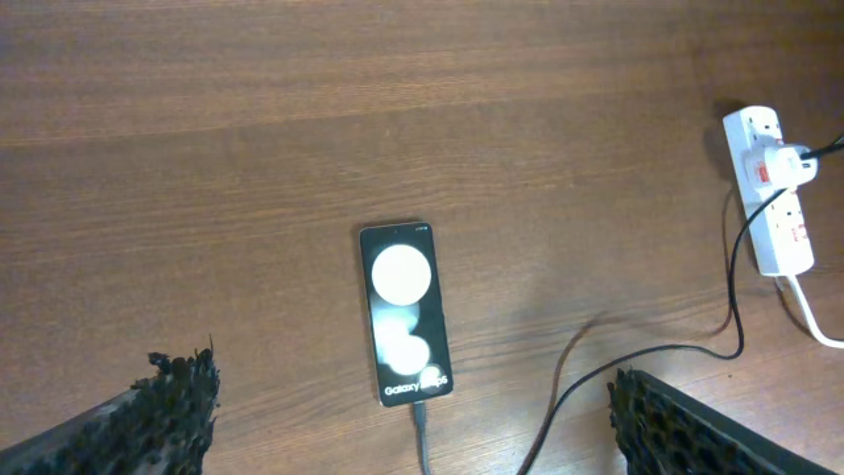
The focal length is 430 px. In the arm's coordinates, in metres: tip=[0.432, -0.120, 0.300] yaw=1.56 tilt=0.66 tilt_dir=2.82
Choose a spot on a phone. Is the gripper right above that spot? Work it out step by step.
Phone: pixel (397, 246)
Spot straight below the gripper: (342, 331)
Offset right in the picture ≈ 0.048 m
Offset up in the picture ≈ 0.080 m
Picture right, in the arm's axes = (cos(yaw), sin(yaw)) = (cos(1.56), sin(1.56)) = (0.011, 1.000)
Picture up, in the arm's axes = (-sin(yaw), cos(yaw)) = (-1.000, 0.011)
Move = offset right * picture right + offset up * picture up = 0.048 * (0.011, 1.000) + 0.080 * (-1.000, 0.011) = (-0.079, 0.049) m
Target = tip + move = (0.432, -0.120) + (-0.079, 0.049) = (0.353, -0.071) m
Distance to move = sqrt((-0.079)^2 + 0.049^2) = 0.093 m
Lined up (within 0.02 m)? 0.093 >= 0.02, so no
